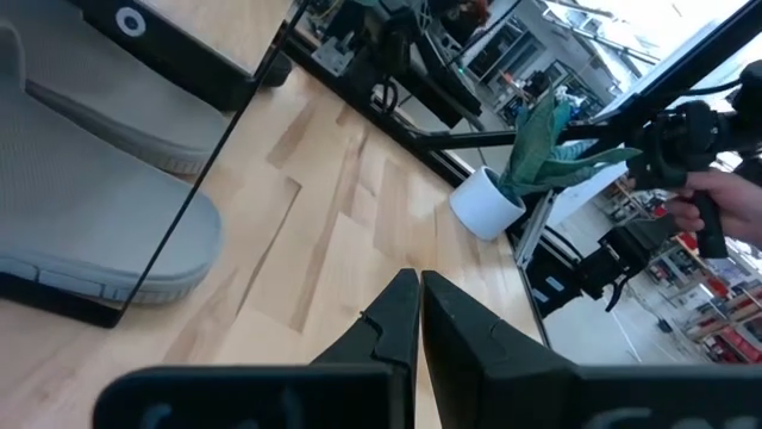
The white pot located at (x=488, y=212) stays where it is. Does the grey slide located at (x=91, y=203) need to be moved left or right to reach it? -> right
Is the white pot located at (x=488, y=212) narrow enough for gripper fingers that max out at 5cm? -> no
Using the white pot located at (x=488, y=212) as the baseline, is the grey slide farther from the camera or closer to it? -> closer
